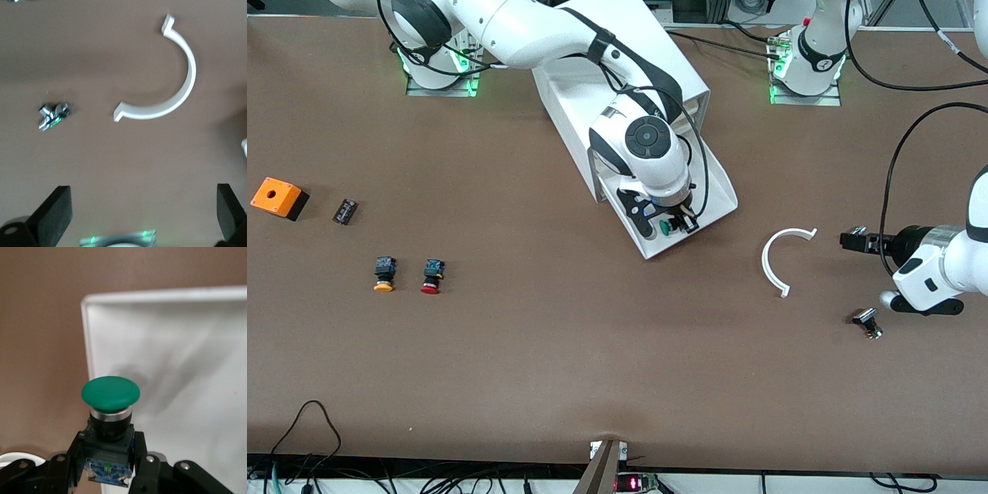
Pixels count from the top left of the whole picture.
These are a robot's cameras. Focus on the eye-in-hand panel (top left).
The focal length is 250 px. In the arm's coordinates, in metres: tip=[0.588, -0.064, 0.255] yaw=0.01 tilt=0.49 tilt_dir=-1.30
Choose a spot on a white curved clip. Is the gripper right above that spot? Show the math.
White curved clip: pixel (191, 72)
Going straight down, the gripper lands at: (130, 50)
Error right in the picture ≈ 0.095 m
Error up in the picture ≈ -0.039 m
Picture right, in the arm's axes = (cos(yaw), sin(yaw)) = (cos(0.01), sin(0.01)) = (1.000, 0.010)
Picture up, in the arm's axes = (-sin(yaw), cos(yaw)) = (-0.010, 1.000)
Move = error right × picture right + error up × picture up = 0.095 × (1.000, 0.010) + (-0.039) × (-0.010, 1.000) = (0.095, -0.038) m
New position = tip + move = (0.588, -0.064) + (0.095, -0.038) = (0.683, -0.102) m
Distance to move = √(0.095² + (-0.038)²) = 0.102 m
Lined up (within 0.02 m)? 0.102 ≥ 0.02, so no
